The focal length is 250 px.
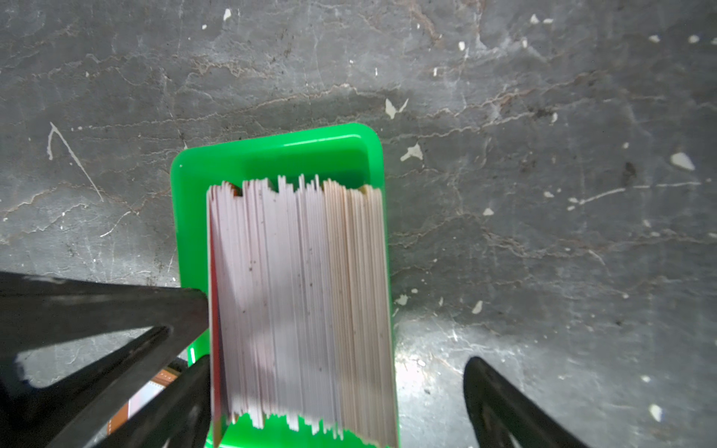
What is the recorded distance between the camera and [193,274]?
0.384 ft

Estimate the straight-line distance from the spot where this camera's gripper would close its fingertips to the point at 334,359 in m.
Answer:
0.008

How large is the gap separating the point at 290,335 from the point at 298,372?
0.50 inches

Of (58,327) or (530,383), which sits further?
(530,383)

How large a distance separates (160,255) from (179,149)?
6.7 centimetres

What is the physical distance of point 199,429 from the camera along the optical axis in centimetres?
8.2

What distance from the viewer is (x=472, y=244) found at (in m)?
0.126

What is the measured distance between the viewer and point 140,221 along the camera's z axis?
0.556 ft

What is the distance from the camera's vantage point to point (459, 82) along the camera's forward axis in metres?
0.123

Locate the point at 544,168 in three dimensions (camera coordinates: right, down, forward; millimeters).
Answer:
(95, -25, 118)

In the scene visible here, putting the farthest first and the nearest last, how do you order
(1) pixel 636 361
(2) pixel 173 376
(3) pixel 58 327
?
(2) pixel 173 376, (1) pixel 636 361, (3) pixel 58 327

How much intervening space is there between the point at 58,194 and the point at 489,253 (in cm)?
29.1

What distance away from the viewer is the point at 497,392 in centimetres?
7.5

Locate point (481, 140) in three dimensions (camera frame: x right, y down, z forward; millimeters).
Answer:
(68, -39, 123)

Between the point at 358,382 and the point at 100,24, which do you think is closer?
the point at 358,382

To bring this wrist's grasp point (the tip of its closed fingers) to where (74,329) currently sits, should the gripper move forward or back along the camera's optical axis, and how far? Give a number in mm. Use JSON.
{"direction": "back", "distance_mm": 18}

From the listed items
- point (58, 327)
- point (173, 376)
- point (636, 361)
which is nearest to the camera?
point (58, 327)

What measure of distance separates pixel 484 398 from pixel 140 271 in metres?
0.207

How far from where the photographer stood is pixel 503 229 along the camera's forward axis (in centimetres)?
12.3

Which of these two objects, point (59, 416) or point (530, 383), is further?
point (530, 383)

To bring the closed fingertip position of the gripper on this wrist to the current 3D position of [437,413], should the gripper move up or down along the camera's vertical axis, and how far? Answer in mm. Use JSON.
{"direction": "down", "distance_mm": 44}

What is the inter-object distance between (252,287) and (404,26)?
0.138 metres

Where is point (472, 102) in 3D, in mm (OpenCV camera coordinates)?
(63, -56, 123)

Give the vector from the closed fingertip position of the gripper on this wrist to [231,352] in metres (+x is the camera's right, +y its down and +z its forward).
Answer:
(-0.042, -0.004, 0.003)

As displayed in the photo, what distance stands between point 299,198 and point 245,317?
0.155 ft

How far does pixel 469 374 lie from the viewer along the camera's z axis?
92mm

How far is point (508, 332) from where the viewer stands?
0.125 metres
